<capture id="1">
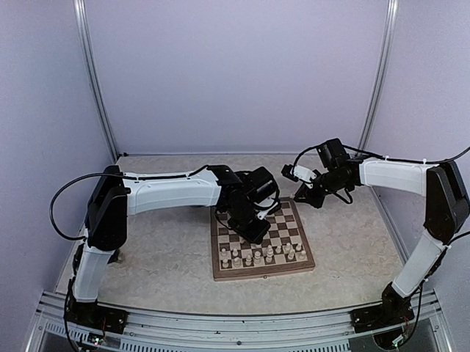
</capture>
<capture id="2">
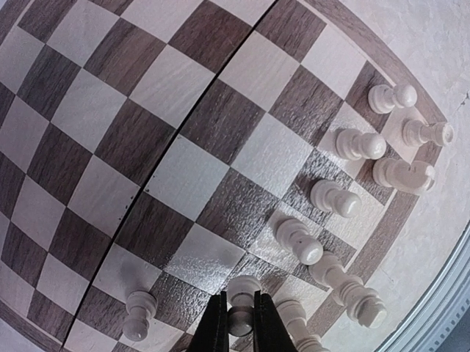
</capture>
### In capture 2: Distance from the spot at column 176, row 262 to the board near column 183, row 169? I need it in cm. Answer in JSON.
{"estimate_cm": 5}

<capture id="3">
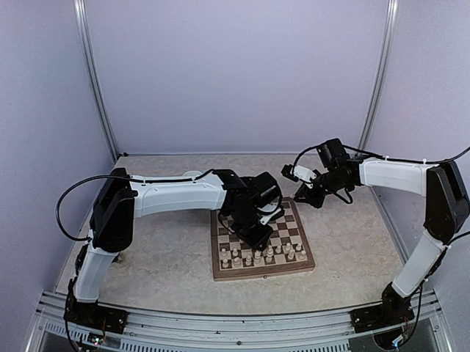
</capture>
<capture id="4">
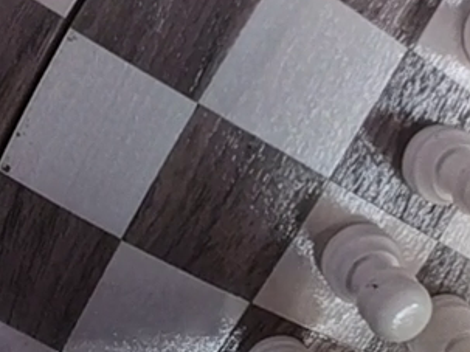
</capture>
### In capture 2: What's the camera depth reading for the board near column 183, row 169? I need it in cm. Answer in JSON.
{"estimate_cm": 12}

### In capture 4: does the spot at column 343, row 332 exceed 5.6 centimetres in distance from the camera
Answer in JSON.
{"estimate": true}

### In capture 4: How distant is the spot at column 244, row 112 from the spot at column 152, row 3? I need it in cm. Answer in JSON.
{"estimate_cm": 3}

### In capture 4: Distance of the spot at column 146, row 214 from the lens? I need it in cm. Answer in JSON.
{"estimate_cm": 11}

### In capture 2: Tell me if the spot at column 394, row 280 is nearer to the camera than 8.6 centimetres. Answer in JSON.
{"estimate": false}

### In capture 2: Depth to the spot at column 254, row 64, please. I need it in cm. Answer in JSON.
{"estimate_cm": 11}

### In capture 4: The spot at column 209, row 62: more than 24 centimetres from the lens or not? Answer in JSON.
{"estimate": false}

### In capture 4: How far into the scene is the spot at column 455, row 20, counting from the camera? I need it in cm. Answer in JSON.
{"estimate_cm": 10}

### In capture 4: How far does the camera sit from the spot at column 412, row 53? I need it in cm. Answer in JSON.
{"estimate_cm": 10}

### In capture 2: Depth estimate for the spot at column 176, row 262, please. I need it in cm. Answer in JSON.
{"estimate_cm": 12}

